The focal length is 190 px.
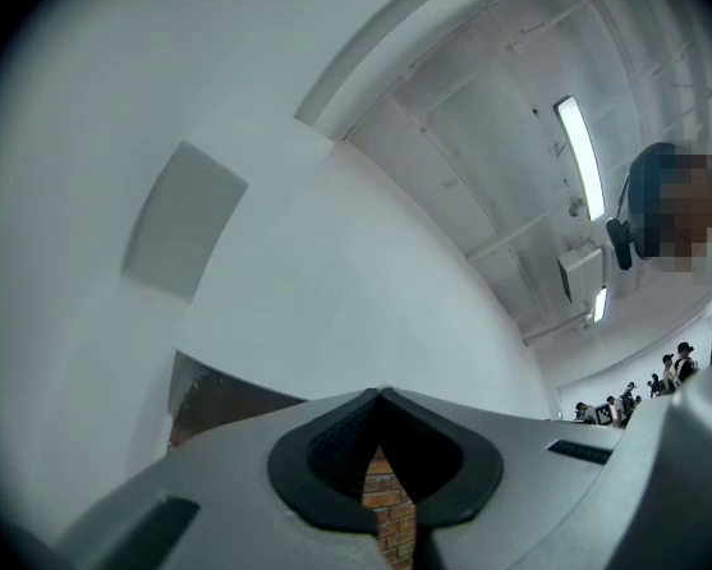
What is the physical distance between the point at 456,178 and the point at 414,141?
18.95 inches

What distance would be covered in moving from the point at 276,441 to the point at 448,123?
6.760ft

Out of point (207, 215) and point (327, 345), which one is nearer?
point (207, 215)

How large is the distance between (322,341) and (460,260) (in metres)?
1.762

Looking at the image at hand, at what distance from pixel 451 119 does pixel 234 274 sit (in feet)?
6.405

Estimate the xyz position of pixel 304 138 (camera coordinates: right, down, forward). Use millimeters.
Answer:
(-170, -464, 526)

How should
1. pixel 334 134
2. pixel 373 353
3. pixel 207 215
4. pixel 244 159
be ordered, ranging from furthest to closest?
pixel 334 134
pixel 373 353
pixel 244 159
pixel 207 215

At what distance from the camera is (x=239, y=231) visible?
0.451 m

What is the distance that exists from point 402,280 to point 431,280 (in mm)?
304

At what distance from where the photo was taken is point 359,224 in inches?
33.29

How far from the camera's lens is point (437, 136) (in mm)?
1365

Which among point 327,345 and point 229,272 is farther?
point 327,345

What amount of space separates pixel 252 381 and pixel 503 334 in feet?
7.358

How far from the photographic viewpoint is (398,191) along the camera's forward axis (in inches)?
58.15

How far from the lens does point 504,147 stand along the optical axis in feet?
4.111

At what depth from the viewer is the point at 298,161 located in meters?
0.543

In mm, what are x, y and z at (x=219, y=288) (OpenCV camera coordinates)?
(-291, 5, 369)

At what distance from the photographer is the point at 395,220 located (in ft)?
3.699

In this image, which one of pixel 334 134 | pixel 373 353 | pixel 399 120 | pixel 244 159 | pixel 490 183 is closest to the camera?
pixel 244 159

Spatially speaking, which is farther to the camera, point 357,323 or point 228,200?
point 357,323

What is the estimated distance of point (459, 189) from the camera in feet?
4.867

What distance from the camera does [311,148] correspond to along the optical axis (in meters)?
0.556

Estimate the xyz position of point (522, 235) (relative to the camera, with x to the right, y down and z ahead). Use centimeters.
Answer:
(192.7, -60.0, 175.5)
